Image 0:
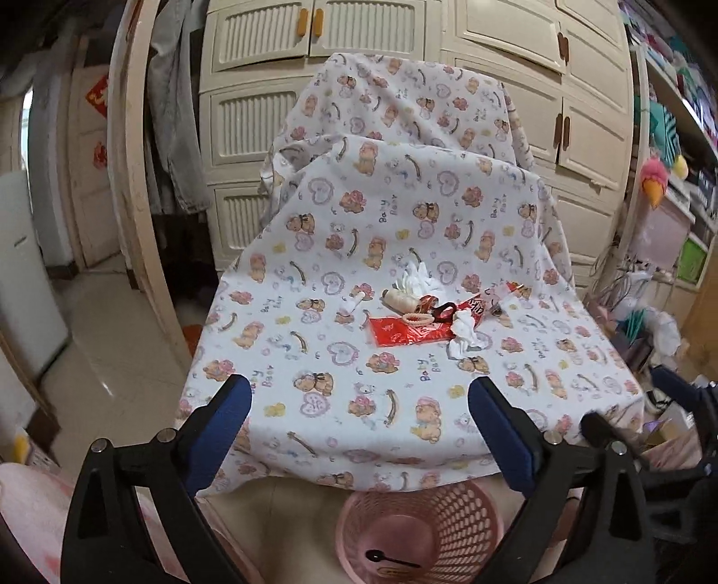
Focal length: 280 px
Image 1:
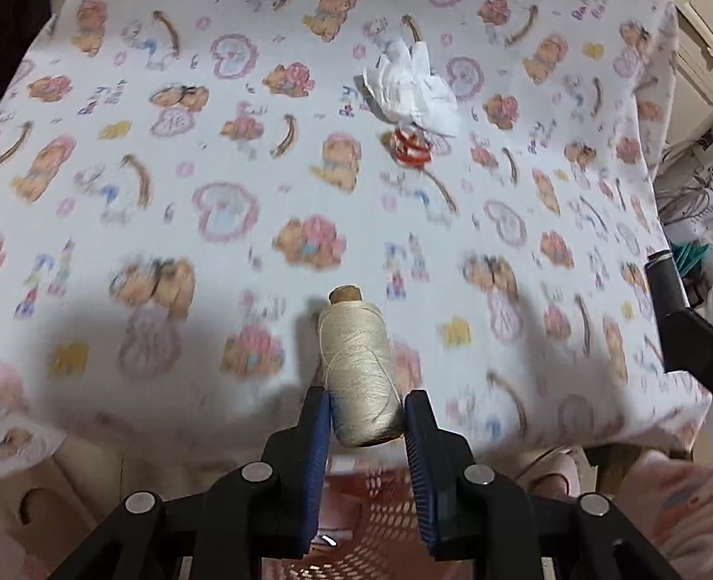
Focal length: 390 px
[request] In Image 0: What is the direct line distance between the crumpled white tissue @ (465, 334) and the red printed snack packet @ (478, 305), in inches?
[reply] 2.2
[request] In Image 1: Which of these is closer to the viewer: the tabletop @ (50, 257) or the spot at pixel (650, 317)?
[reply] tabletop @ (50, 257)
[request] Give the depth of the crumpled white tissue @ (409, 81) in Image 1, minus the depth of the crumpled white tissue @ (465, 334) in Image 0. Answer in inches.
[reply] -2.5
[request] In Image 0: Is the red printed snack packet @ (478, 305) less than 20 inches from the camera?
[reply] Yes.
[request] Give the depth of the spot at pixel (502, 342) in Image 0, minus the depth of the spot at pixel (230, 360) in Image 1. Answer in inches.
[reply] 6.6
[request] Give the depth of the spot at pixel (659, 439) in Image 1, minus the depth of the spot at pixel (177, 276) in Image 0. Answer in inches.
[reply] -33.8
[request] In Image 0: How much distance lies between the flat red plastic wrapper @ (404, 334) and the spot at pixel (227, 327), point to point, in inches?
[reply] 8.1
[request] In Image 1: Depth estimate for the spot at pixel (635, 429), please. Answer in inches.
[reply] 7.9
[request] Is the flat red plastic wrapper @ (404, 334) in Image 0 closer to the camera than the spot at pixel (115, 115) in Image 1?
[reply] No.
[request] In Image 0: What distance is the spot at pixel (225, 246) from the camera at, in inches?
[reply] 26.8
